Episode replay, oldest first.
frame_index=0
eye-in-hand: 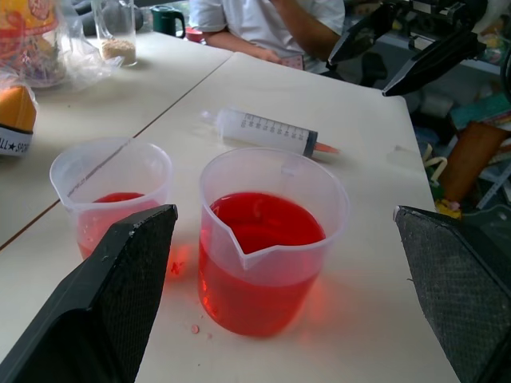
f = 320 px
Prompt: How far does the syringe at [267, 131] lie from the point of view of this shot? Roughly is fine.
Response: 406 millimeters.

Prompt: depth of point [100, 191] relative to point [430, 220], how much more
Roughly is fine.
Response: 164 millimeters.

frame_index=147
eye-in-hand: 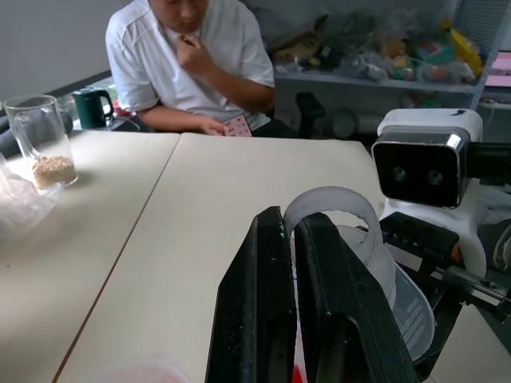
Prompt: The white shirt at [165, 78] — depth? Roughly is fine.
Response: 918 millimeters.

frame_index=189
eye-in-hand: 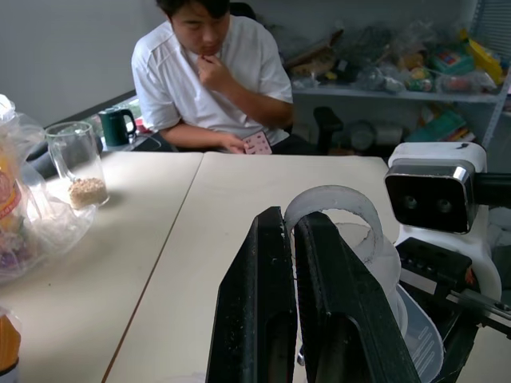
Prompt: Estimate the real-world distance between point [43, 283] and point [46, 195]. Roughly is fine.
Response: 132 millimeters.

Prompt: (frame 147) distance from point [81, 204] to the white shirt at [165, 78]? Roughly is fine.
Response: 594 millimeters.

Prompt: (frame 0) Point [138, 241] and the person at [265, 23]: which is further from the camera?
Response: The person at [265, 23].

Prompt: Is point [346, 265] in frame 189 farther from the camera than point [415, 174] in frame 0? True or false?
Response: False.

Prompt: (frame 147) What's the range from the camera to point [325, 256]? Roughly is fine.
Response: 71 millimeters.

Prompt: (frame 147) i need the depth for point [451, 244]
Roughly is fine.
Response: 151 millimeters.

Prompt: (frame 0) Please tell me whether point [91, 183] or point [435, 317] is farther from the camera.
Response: Point [91, 183].

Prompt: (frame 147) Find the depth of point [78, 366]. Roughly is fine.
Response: 251 millimeters.

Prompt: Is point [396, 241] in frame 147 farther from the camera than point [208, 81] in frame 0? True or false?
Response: False.

